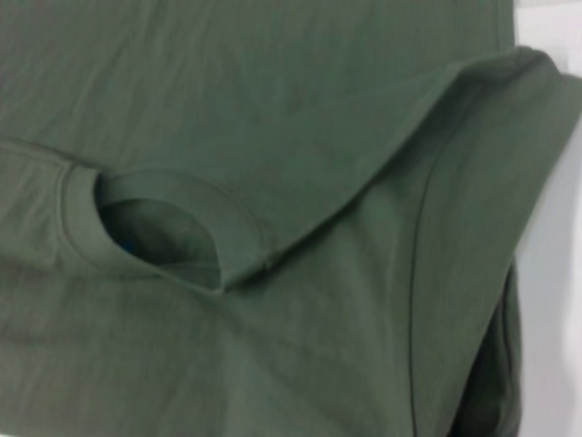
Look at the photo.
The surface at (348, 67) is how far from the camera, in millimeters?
322 millimeters.
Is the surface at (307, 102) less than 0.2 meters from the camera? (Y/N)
N.
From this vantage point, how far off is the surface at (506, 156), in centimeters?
27.1 centimeters.
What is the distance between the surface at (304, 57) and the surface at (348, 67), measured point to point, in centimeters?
3.1 centimeters.
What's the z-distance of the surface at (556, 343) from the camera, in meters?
0.228 meters.
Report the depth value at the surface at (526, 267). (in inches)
9.7 inches.
